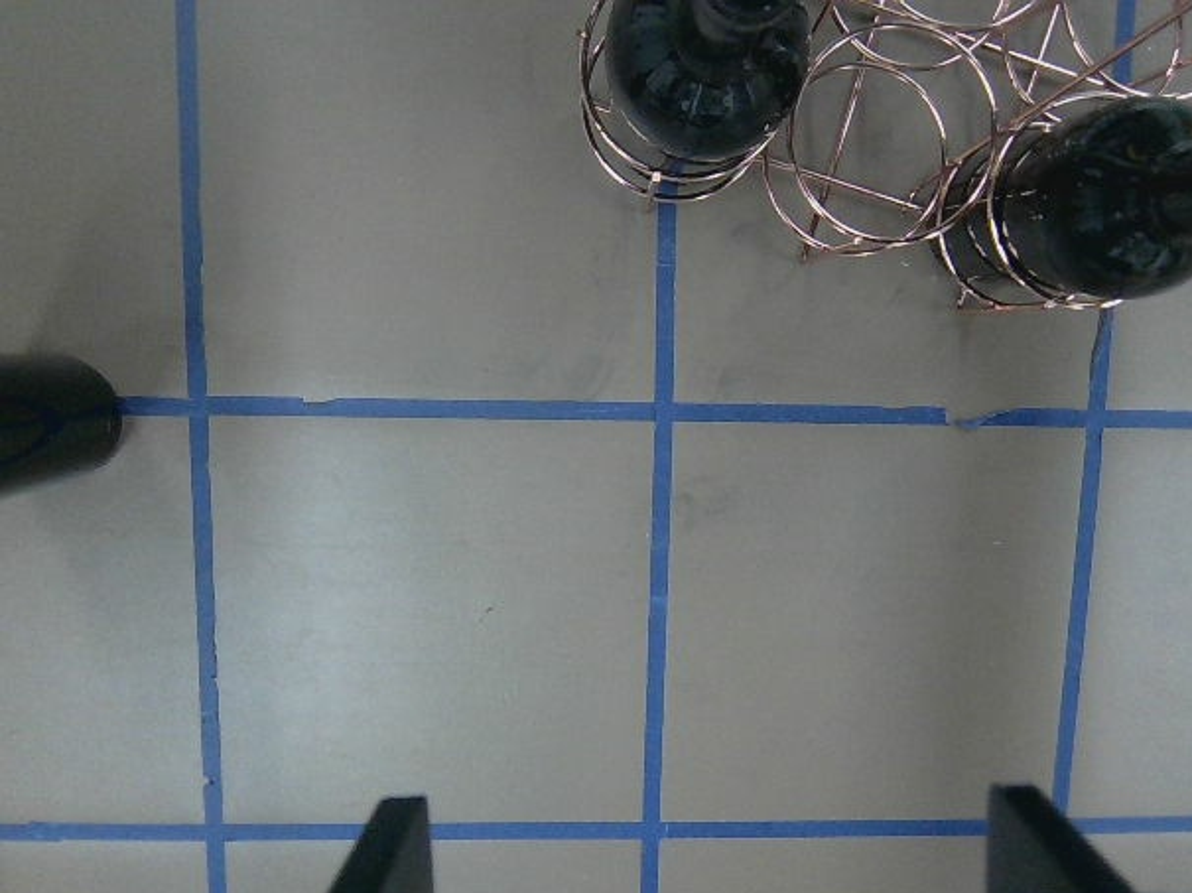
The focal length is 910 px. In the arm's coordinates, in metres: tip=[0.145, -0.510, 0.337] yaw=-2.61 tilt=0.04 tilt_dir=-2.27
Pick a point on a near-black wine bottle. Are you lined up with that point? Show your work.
Near-black wine bottle: pixel (706, 73)
Where the gripper would land: (637, 531)
Gap right in the picture ≈ 0.018 m
Gap up in the picture ≈ 0.175 m
Picture right, in the arm's axes = (cos(yaw), sin(yaw)) = (cos(-2.61), sin(-2.61)) = (-0.862, -0.507)
Picture up, in the arm's axes = (-sin(yaw), cos(yaw)) = (0.507, -0.862)
Move = gap right × picture right + gap up × picture up = 0.018 × (-0.862, -0.507) + 0.175 × (0.507, -0.862) = (0.073, -0.160) m
Target = tip + move = (0.145, -0.510) + (0.073, -0.160) = (0.218, -0.670) m
Distance to move = √(0.073² + (-0.160)²) = 0.176 m
Lined up (within 0.02 m)? 0.176 ≥ 0.02, so no
